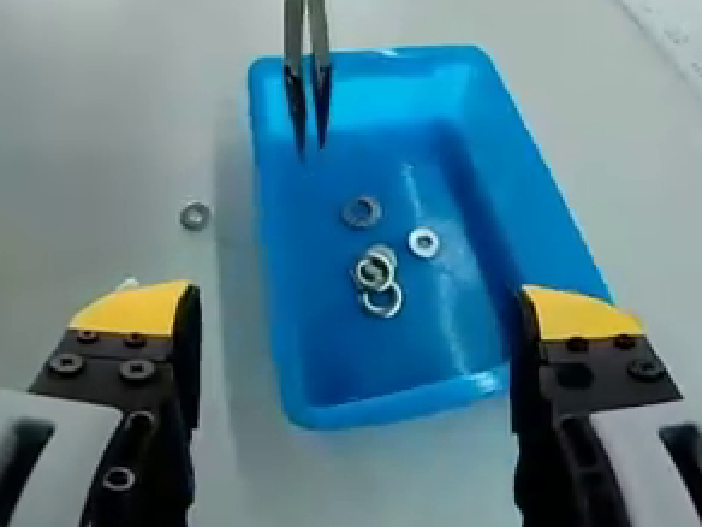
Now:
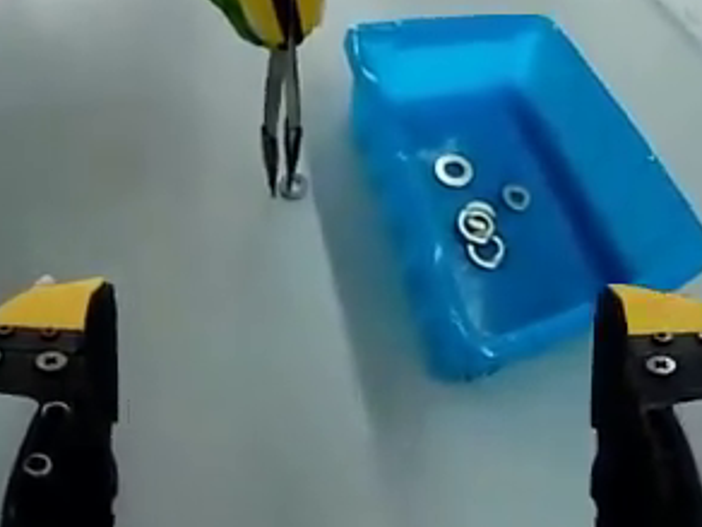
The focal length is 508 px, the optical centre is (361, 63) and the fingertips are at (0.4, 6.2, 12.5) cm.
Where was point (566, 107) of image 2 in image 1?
[490, 145]
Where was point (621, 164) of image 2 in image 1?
[534, 211]
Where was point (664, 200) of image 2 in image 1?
[571, 252]
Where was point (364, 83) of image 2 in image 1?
[260, 120]
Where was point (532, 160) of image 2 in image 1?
[451, 201]
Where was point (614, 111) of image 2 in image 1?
[532, 154]
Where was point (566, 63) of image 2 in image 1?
[494, 99]
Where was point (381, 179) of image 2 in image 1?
[268, 221]
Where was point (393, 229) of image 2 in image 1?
[278, 272]
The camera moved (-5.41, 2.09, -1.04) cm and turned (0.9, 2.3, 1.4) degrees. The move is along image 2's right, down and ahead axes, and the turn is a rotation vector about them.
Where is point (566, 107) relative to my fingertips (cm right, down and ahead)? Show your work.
In image 1: (490, 145)
Lens distortion: too large to triangulate
Depth: about 25.8 cm
Right of the camera: about 11.0 cm
Down from the camera: about 2.3 cm
Offset = (right, down, depth) - fingertips = (11.0, 2.3, 25.8) - (0.4, 6.2, 12.5) = (10.6, -3.9, 13.3) cm
Between the fingers? no
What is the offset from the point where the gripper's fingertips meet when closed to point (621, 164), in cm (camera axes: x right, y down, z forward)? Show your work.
In image 1: (534, 211)
Lens distortion: too large to triangulate
Depth: about 21.7 cm
Right of the camera: about 12.4 cm
Down from the camera: about 4.8 cm
Offset = (right, down, depth) - fingertips = (12.4, 4.8, 21.7) - (0.4, 6.2, 12.5) = (12.0, -1.4, 9.2) cm
Between the fingers? no
